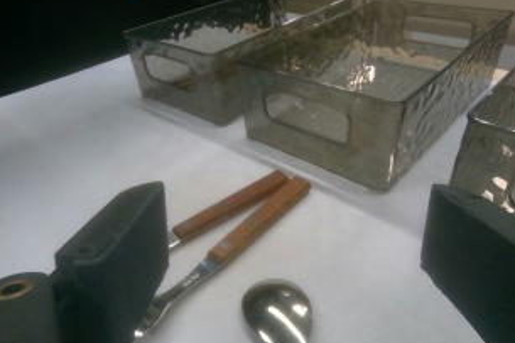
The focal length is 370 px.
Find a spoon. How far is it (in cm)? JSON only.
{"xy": [276, 301], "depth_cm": 20.7}
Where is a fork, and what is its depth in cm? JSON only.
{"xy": [277, 205], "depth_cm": 26.5}
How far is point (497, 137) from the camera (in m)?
0.200
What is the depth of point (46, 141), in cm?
38.5
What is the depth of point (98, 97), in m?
0.463
